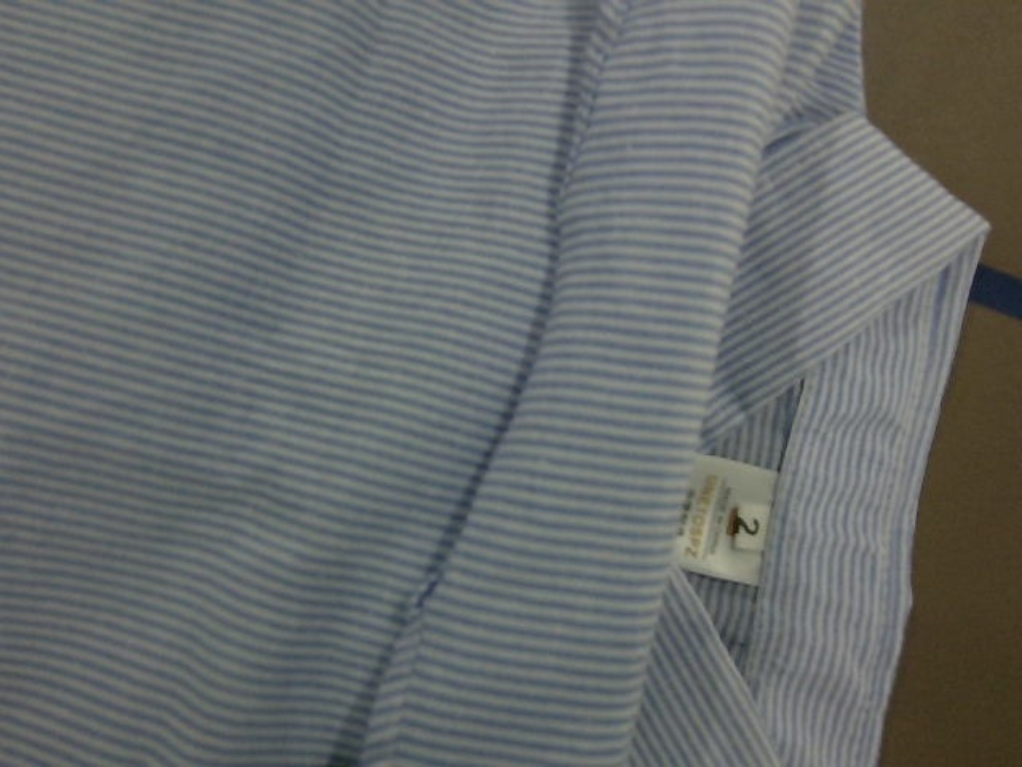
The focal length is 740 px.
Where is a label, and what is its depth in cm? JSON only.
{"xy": [725, 510], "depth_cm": 16.1}
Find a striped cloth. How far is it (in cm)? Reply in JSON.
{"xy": [392, 296], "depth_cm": 14.9}
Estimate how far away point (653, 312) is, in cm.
14.5
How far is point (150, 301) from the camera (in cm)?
14.0
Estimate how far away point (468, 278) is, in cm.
15.1
